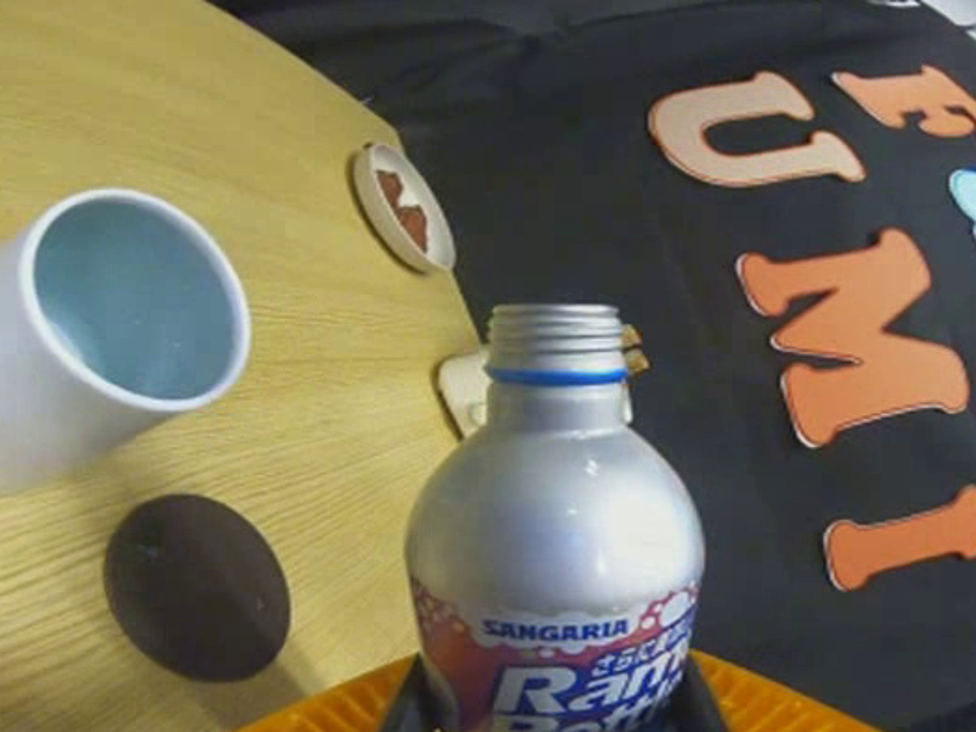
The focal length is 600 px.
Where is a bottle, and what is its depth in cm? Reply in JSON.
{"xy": [552, 524], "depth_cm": 10.8}
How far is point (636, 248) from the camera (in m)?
0.91
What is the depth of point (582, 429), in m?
0.12
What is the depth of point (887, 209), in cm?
82.2
